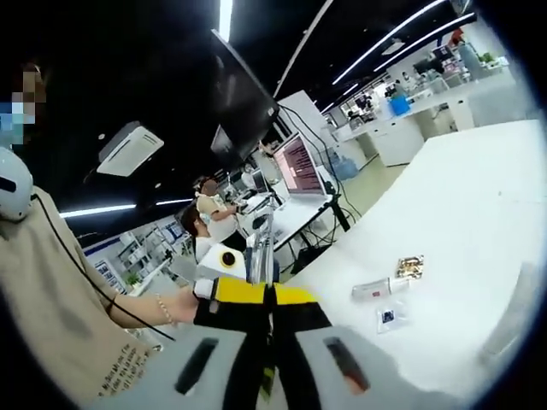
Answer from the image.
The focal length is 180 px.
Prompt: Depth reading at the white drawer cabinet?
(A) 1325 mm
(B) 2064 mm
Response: (B)

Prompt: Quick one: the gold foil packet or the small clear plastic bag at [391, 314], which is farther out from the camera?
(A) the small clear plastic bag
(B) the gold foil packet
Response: (B)

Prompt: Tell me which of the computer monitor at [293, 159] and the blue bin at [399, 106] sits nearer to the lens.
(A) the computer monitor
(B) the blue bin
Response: (A)

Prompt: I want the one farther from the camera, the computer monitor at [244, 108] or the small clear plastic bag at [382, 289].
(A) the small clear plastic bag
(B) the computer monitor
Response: (B)

